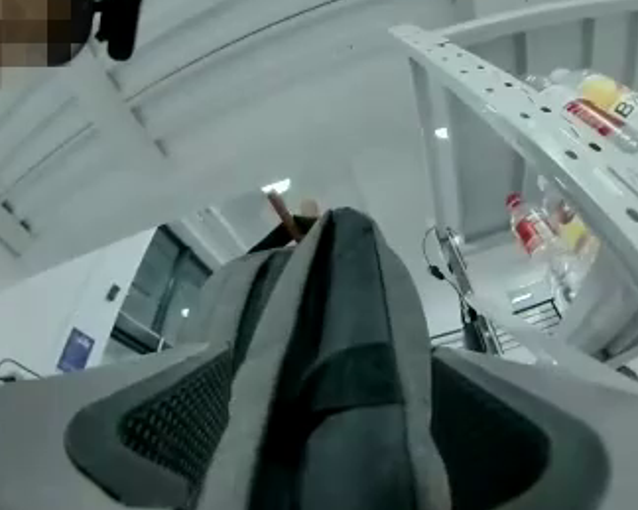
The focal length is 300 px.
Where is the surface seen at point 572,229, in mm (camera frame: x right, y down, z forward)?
(253, -15, 243)

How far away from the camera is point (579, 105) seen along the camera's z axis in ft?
0.553

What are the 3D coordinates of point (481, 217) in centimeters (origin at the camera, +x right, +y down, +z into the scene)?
(41.5, -8.5, 69.7)

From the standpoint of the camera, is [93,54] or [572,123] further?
[93,54]

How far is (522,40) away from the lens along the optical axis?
14.33 inches

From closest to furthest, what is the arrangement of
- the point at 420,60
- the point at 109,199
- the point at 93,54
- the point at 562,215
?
the point at 562,215 → the point at 420,60 → the point at 93,54 → the point at 109,199

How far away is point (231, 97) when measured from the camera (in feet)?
4.553

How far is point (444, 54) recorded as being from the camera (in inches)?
11.98

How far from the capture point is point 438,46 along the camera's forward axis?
1.077 feet

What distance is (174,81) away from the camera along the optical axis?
51.35 inches

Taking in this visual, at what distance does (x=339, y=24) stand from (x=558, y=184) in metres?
1.415

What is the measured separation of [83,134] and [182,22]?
0.963 meters

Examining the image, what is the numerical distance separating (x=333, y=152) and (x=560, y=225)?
60.05 inches

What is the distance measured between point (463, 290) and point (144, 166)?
6.006 feet

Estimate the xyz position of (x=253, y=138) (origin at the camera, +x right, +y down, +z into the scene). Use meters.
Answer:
(-0.379, -0.643, 1.566)

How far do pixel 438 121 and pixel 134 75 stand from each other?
1.588 m

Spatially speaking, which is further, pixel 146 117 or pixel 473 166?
pixel 146 117

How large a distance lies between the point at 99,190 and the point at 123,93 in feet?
2.469

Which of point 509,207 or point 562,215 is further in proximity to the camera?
point 509,207

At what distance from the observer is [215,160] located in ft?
5.438

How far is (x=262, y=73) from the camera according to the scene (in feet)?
4.281

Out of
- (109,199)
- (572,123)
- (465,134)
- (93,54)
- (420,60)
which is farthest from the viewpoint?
(109,199)

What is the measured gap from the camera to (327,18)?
3.626 feet
